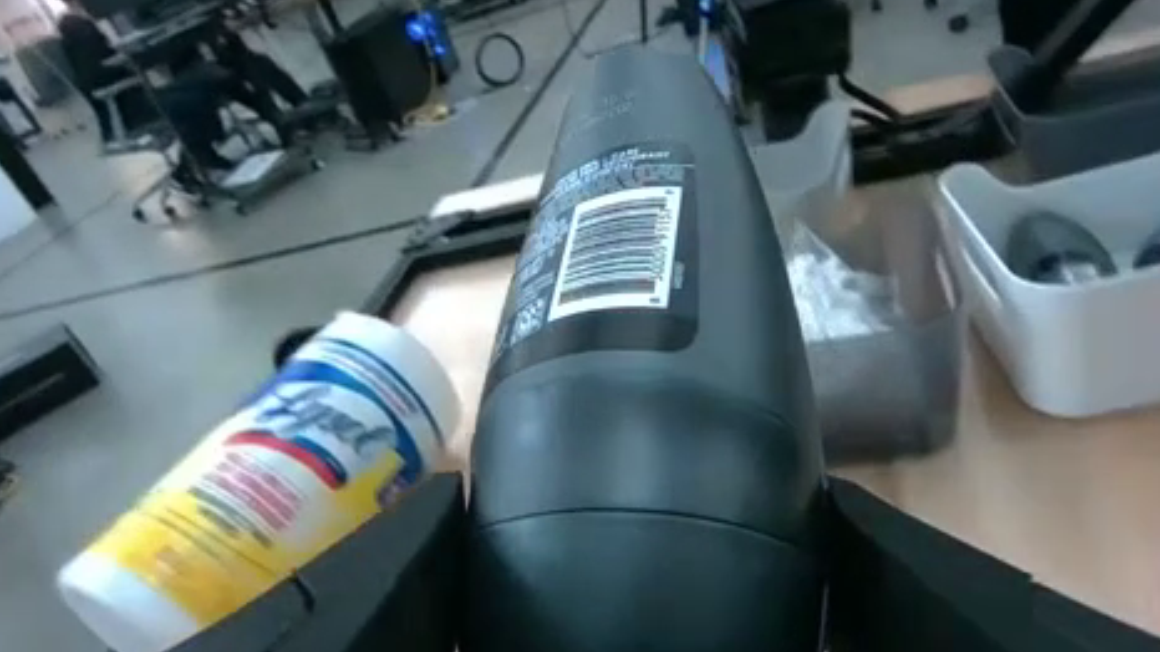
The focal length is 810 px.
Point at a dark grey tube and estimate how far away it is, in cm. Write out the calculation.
Location: (636, 364)
Edge pixels: (476, 426), (817, 426)
Size in the image = 817 − 476 = 341 px
Real size ≈ 4.2 cm
Depth = focal length × real size ÷ size in the image = 810 × 4.2 ÷ 341 = 10.0 cm
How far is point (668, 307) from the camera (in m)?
0.096
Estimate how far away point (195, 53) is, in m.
4.055
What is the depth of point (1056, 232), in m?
0.417
